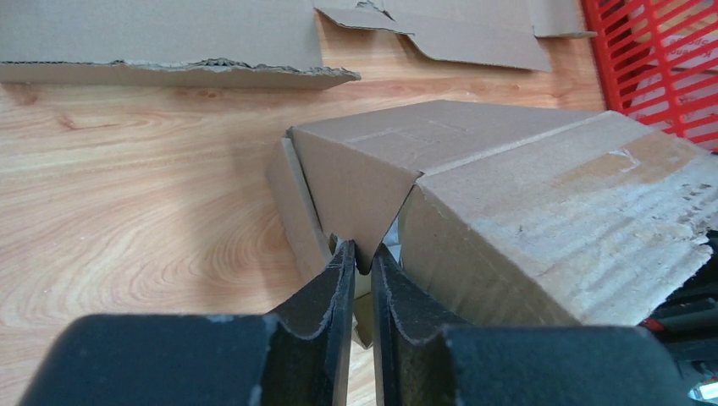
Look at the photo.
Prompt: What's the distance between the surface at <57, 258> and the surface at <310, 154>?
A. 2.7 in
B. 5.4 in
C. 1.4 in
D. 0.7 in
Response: B

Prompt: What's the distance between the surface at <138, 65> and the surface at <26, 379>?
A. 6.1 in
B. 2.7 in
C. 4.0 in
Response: A

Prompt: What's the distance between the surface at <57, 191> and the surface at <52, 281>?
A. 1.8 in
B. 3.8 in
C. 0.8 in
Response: A

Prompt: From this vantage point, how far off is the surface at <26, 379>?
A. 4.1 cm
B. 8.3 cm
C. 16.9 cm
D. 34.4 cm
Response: C

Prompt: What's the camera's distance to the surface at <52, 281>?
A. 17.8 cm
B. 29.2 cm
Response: A

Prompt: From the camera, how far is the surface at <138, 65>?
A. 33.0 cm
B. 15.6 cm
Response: B

